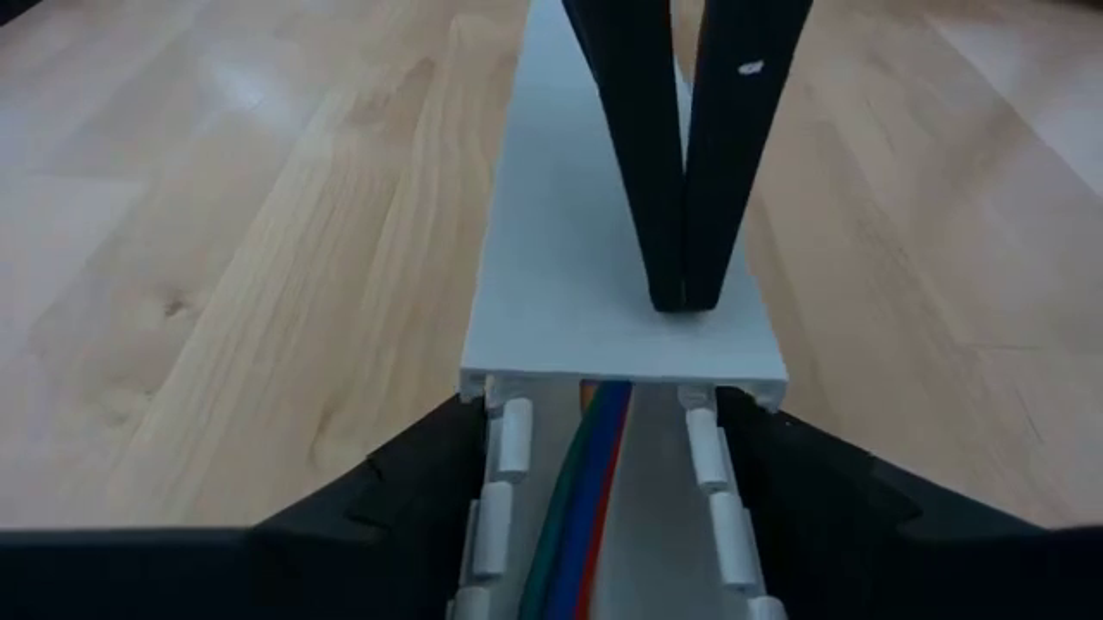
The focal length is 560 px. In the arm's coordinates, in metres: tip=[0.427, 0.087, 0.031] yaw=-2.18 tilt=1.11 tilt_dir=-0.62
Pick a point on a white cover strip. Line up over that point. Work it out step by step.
White cover strip: at (604, 259)
Going straight down, the gripper lands at: (606, 412)
Offset right in the picture ≈ -0.001 m
Offset up in the picture ≈ 0.021 m
Picture right, in the arm's axes = (cos(yaw), sin(yaw)) = (cos(-2.18), sin(-2.18)) = (-0.572, -0.820)
Picture up, in the arm's axes = (-sin(yaw), cos(yaw)) = (0.820, -0.572)
Move = offset right × picture right + offset up × picture up = -0.001 × (-0.572, -0.820) + 0.021 × (0.820, -0.572) = (0.018, -0.011) m
Goal = tip + move = (0.427, 0.087) + (0.018, -0.011) = (0.445, 0.076) m
Length of the move = √(0.018² + (-0.011)²) = 0.021 m
Lined up to begin with (within 0.02 m)? 0.021 ≥ 0.02, so no
